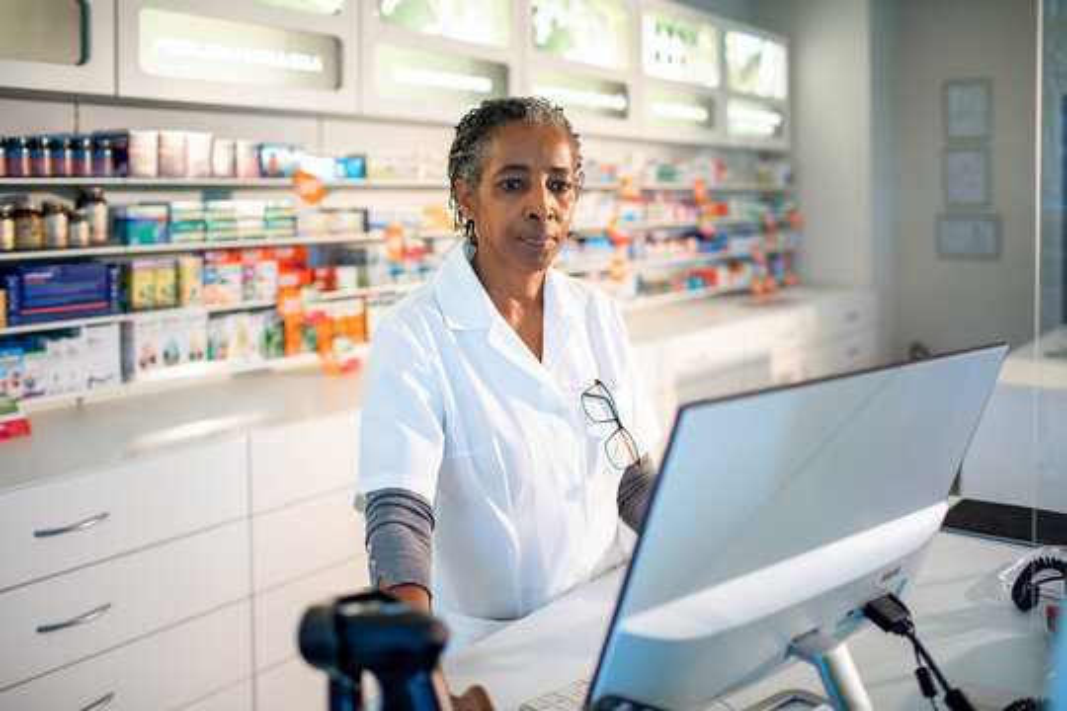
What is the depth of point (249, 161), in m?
3.191
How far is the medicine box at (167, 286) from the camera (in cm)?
300.8
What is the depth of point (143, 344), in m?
2.959
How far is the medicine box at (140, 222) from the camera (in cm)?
292.0
